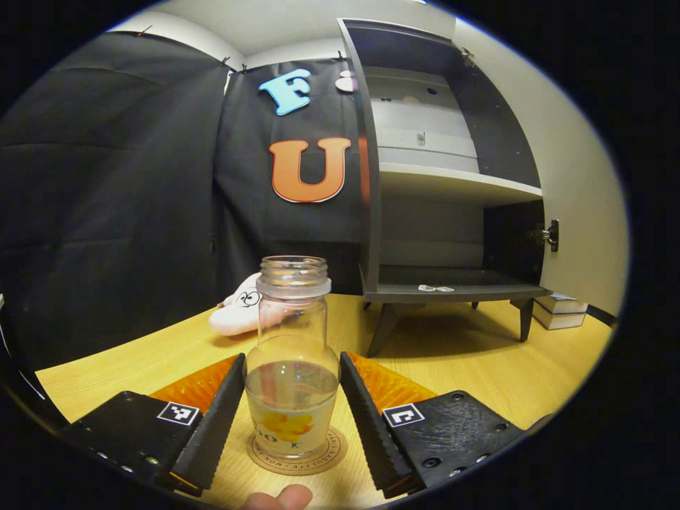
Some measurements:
> How far does the camera sit from the grey cabinet near (445, 190)?
Somewhere near 38.4 cm.
> what's the real distance the grey cabinet near (445, 190) to the surface at (462, 255)
Roughly 23.5 cm in a straight line.
> Give the depth of the surface at (349, 217) relative to the camera.
Roughly 71.3 cm.
> Need depth of the surface at (418, 209) from the camera.
The depth is 53.1 cm.
> distance from the surface at (274, 190) to the surface at (277, 105)?
My estimate is 48.1 cm.
> Give me the range from the camera to the surface at (277, 105).
Roughly 74.6 cm from the viewpoint.
